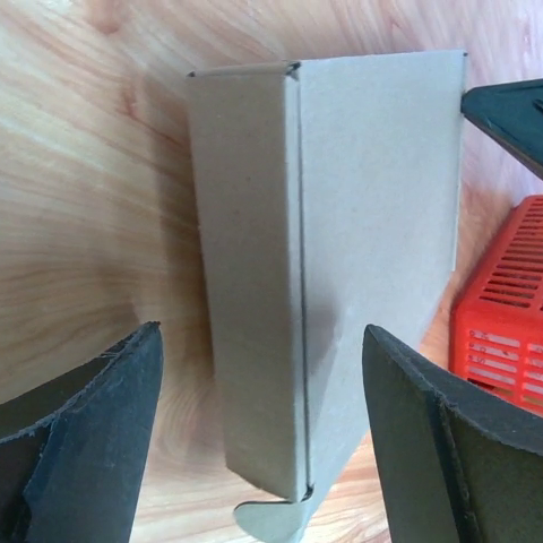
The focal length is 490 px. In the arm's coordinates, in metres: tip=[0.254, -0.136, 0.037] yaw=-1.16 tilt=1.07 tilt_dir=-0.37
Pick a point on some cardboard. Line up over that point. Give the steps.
Cardboard: pixel (325, 136)
Spot straight below the gripper: (260, 333)
Offset right in the image ≈ 0.005 m
Offset up in the image ≈ 0.058 m
Image right, in the arm's axes = (cos(yaw), sin(yaw)) = (cos(-1.16), sin(-1.16)) = (0.399, -0.917)
Image up, in the arm's axes = (-sin(yaw), cos(yaw)) = (0.917, 0.399)
Move = offset right × image right + offset up × image up = 0.005 × (0.399, -0.917) + 0.058 × (0.917, 0.399) = (0.055, 0.019) m
Goal = tip + move = (0.254, -0.136) + (0.055, 0.019) = (0.309, -0.117) m
Length of the move = √(0.055² + 0.019²) = 0.058 m
Lined up before the move (within 0.02 m)? 0.058 ≥ 0.02, so no
